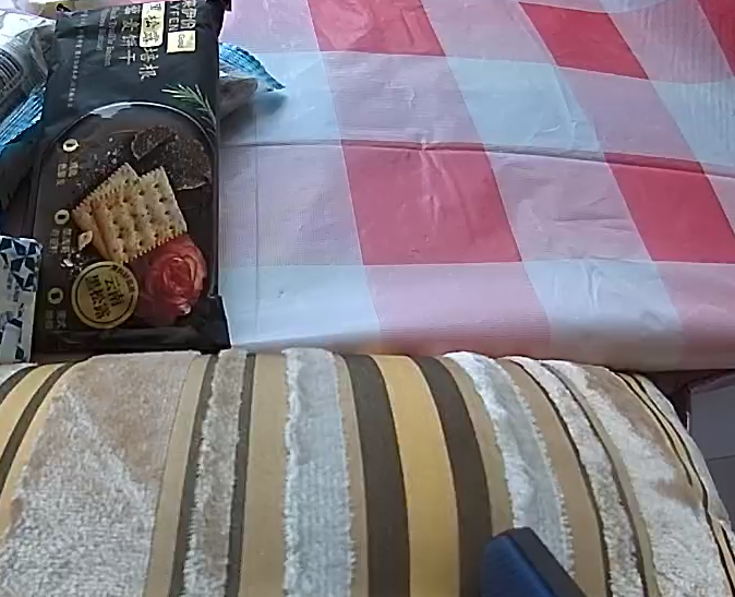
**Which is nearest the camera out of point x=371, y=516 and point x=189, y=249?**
point x=371, y=516

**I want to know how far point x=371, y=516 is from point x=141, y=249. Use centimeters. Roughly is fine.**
10 centimeters

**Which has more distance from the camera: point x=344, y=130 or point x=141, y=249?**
point x=344, y=130

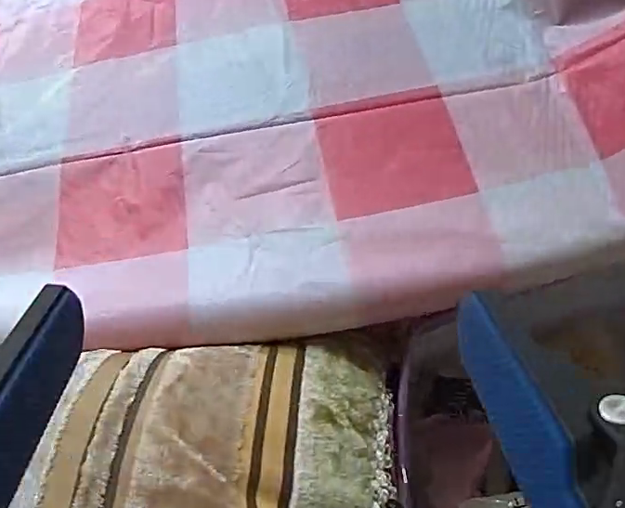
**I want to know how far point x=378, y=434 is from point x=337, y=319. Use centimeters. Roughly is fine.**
4 centimeters

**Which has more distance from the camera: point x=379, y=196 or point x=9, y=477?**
point x=379, y=196

